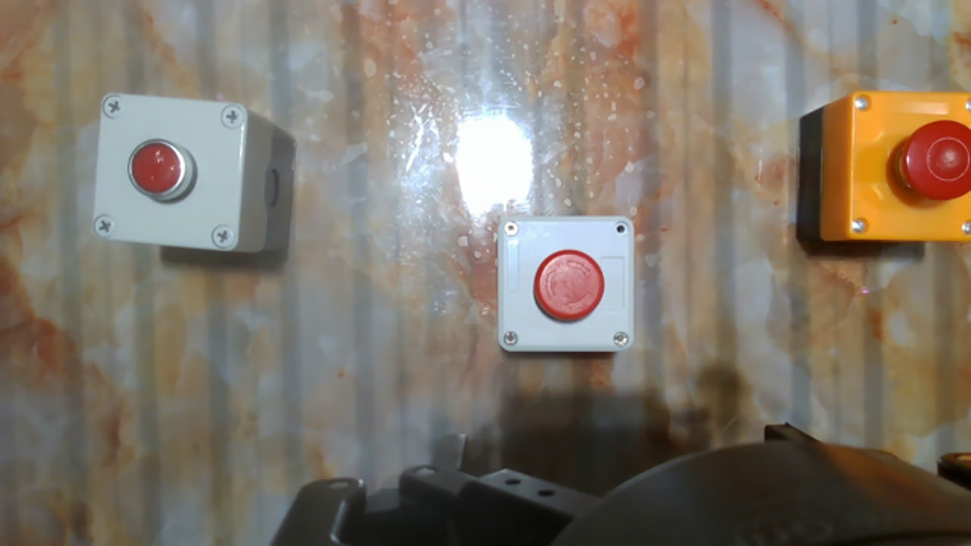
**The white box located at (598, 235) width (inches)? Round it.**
It's about 3 in across.

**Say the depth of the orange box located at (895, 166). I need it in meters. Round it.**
Its depth is about 0.35 m.

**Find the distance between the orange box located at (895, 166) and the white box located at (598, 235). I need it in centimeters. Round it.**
That's roughly 16 cm.

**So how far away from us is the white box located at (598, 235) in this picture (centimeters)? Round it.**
It's roughly 36 cm from the lens.

